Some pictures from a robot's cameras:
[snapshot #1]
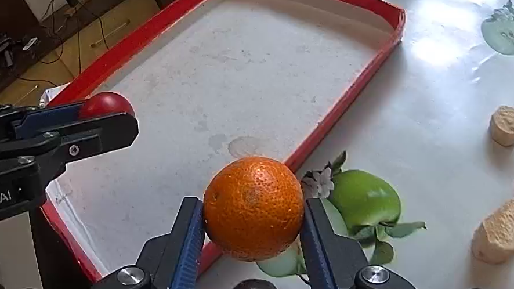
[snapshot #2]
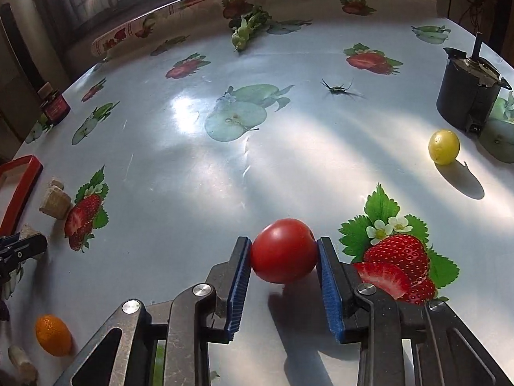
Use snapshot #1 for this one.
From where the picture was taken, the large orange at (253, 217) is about 110 millimetres away.
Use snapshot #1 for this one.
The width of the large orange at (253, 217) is 33 millimetres.
